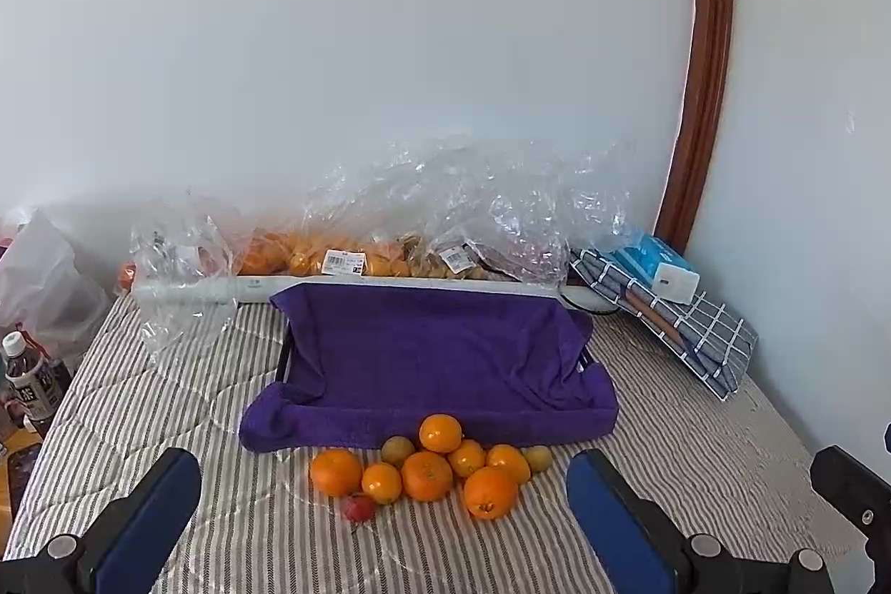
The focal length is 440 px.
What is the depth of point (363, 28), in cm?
51.1
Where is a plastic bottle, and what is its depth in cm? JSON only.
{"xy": [28, 373], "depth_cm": 39.4}
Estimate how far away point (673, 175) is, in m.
0.689
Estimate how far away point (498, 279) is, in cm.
60.4
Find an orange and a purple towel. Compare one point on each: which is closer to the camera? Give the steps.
Orange: pixel (426, 473), depth: about 32.2 cm
Purple towel: pixel (378, 360), depth: about 46.5 cm
Compare the depths: 32.2 < 46.5
Closer to the camera: orange
